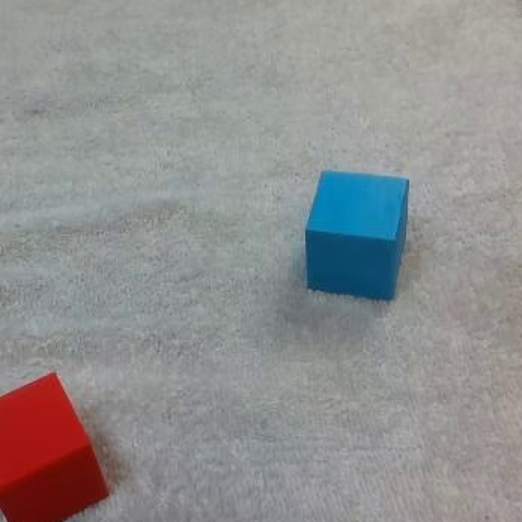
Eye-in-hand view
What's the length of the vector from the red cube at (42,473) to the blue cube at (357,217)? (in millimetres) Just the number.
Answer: 171
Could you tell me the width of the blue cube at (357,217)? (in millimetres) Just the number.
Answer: 40
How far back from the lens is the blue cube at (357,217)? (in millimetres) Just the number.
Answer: 397
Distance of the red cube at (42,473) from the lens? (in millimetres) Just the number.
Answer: 333
